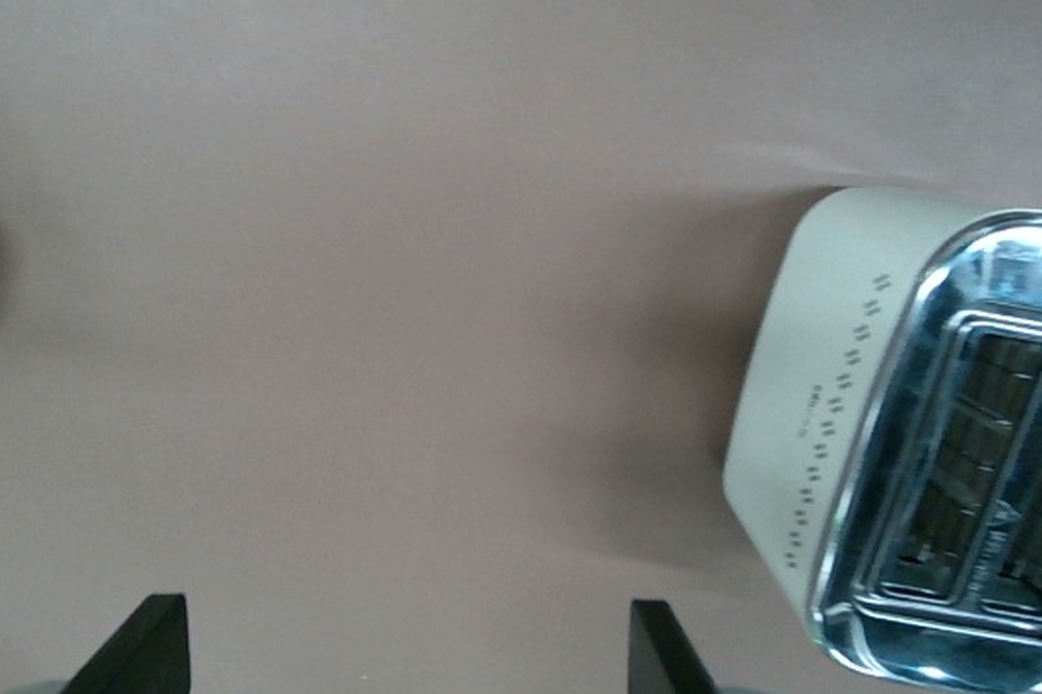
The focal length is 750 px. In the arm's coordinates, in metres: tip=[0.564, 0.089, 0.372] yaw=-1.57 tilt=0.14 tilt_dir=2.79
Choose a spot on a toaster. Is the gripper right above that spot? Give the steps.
Toaster: at (901, 473)
Going straight down, the gripper lands at: (470, 295)
Gap right in the picture ≈ 0.213 m
Gap up in the picture ≈ -0.053 m
Picture right, in the arm's axes = (cos(yaw), sin(yaw)) = (cos(-1.57), sin(-1.57)) = (0.001, -1.000)
Picture up, in the arm's axes = (-sin(yaw), cos(yaw)) = (1.000, 0.001)
Move = gap right × picture right + gap up × picture up = 0.213 × (0.001, -1.000) + (-0.053) × (1.000, 0.001) = (-0.053, -0.213) m
Target = tip + move = (0.564, 0.089) + (-0.053, -0.213) = (0.511, -0.124) m
Distance to move = √((-0.053)² + (-0.213)²) = 0.219 m
Lined up (within 0.02 m)? 0.219 ≥ 0.02, so no
